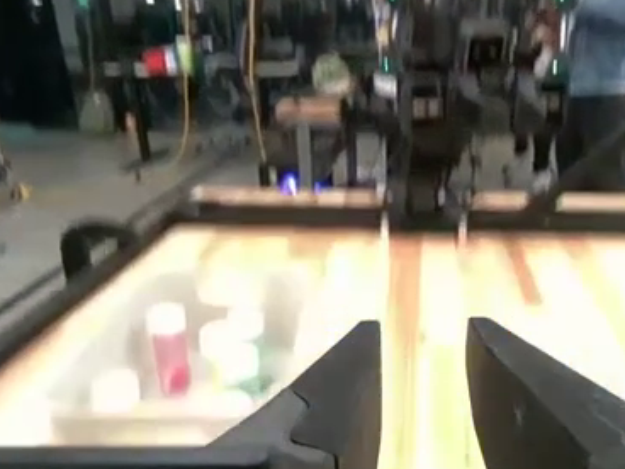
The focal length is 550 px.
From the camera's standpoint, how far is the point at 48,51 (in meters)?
5.231

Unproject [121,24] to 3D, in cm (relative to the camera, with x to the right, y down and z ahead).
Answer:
(-162.9, -181.2, 501.8)

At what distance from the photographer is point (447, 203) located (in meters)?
0.779

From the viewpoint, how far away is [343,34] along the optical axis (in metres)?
4.585

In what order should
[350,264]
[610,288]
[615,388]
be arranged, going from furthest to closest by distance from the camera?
[350,264] → [610,288] → [615,388]

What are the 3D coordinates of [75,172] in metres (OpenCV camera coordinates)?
(-1.943, -0.510, 4.837)

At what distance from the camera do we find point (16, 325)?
1.849ft

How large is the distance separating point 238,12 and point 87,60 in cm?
146.3

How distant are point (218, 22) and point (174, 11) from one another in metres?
0.395

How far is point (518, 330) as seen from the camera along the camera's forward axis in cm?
51.7

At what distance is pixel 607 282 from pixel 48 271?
293.0 cm

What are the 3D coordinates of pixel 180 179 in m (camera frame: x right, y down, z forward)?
(-1.015, -0.431, 4.494)

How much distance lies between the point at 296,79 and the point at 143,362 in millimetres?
4261

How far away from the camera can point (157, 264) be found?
0.719 m

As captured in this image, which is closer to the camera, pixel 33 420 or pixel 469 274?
pixel 33 420

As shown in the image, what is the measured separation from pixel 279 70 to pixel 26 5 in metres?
2.384

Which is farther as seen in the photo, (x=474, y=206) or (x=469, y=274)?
(x=474, y=206)

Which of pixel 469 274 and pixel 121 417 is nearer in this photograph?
pixel 121 417

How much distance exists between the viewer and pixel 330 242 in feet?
2.504

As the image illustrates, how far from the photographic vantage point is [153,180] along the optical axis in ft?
14.642

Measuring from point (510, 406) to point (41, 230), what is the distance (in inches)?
152.07

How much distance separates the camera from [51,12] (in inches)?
201.11

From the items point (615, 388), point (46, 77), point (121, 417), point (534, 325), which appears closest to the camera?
point (121, 417)
